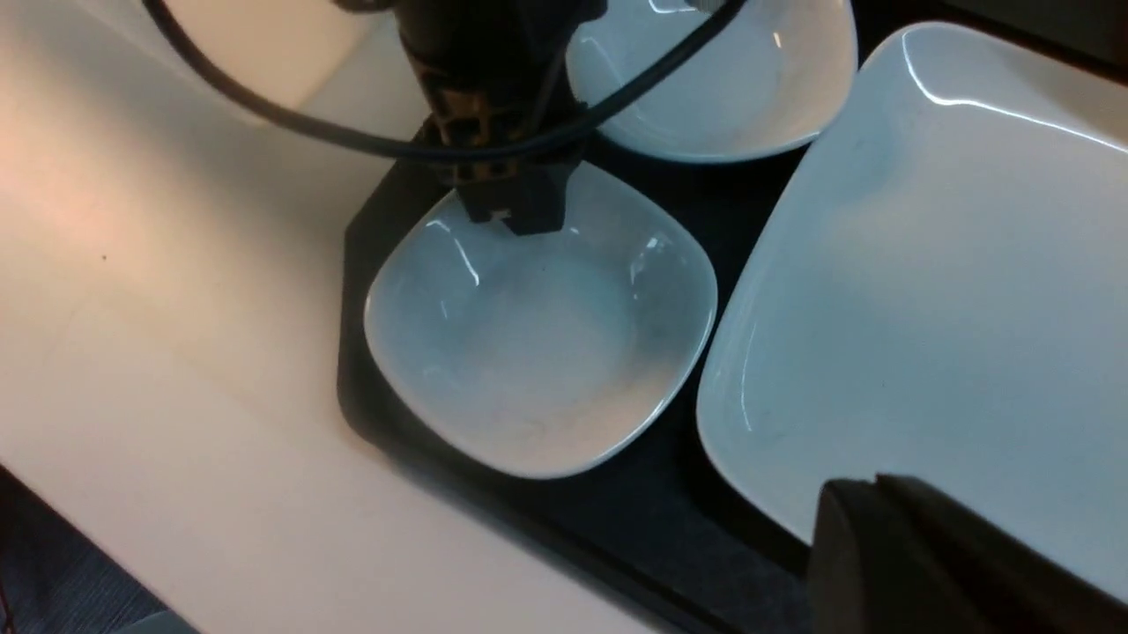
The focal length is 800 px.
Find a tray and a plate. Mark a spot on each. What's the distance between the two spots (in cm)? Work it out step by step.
Tray: at (640, 522), depth: about 30.6 cm
Plate: at (538, 331), depth: about 33.5 cm
Difference across the image: about 8.4 cm
Depth difference = 33.5 - 30.6 = 2.9 cm
Total distance = sqrt(difference across the image^2 + depth difference^2) = sqrt(8.4^2 + 2.9^2) = 8.9 cm
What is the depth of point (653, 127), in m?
0.365
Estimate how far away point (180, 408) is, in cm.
34.0
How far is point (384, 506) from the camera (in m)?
0.319
